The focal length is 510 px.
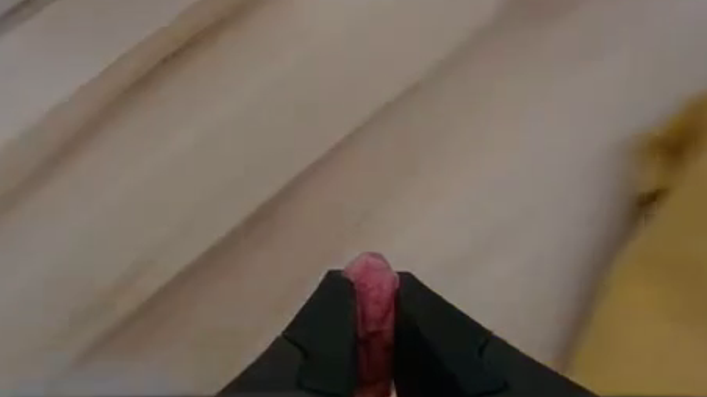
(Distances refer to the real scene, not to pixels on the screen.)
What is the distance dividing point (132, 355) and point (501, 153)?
0.171 m

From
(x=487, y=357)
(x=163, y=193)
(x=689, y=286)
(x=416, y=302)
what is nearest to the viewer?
(x=487, y=357)

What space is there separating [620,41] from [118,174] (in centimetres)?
22.6

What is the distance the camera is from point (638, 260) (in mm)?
185

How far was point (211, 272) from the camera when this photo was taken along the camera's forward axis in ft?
0.655

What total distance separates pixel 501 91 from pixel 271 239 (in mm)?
117

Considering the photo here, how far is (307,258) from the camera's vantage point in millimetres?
203

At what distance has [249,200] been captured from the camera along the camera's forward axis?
0.207 metres

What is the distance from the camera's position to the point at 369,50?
0.739 ft

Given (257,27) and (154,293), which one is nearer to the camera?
(154,293)

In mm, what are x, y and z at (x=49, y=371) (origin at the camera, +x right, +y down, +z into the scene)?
(-119, 67, 187)

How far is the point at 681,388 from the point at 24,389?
0.788 feet

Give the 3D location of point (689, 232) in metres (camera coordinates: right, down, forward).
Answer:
(0.115, 0.012, 0.181)

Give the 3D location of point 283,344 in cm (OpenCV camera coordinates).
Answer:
(-1.0, 2.1, 7.2)

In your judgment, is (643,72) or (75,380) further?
(643,72)

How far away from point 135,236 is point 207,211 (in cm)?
3.1

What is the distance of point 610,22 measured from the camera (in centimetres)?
23.4

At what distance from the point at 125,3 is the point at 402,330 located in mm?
210

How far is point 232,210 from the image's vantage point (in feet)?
0.676

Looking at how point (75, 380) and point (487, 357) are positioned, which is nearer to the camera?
point (487, 357)

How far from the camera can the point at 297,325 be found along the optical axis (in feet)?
0.257

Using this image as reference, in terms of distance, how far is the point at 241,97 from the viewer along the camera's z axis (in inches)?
8.56

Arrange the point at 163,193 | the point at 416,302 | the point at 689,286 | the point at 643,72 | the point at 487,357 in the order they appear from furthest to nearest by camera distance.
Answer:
the point at 643,72 > the point at 163,193 > the point at 689,286 > the point at 416,302 > the point at 487,357
